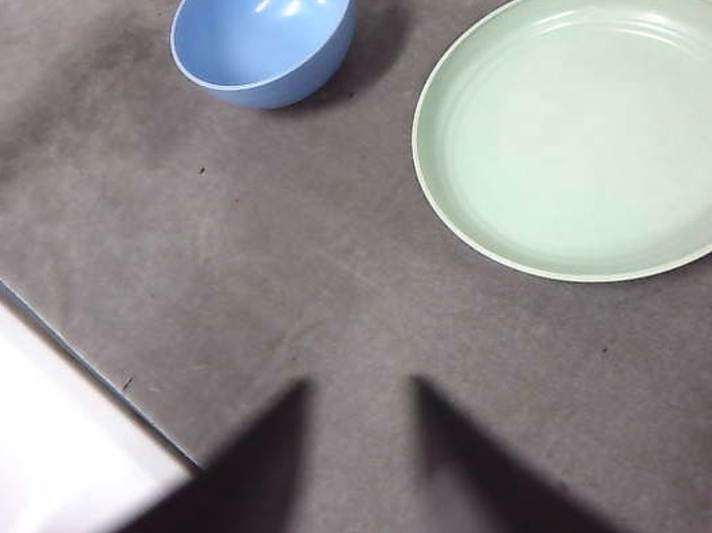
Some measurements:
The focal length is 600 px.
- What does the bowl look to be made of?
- Smooth, shiny plastic
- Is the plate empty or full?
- The plate is empty.
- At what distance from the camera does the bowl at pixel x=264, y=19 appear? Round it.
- 46 centimetres
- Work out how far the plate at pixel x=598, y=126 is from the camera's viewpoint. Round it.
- 36 centimetres
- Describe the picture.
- A blue bowl and a pale green plate sit on a mottled grey-brown surface, with two blurry dark gripper fingers at the bottom and a white area in the lower left corner.
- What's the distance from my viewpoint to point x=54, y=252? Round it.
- 45 centimetres
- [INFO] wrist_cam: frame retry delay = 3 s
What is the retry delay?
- 3 s
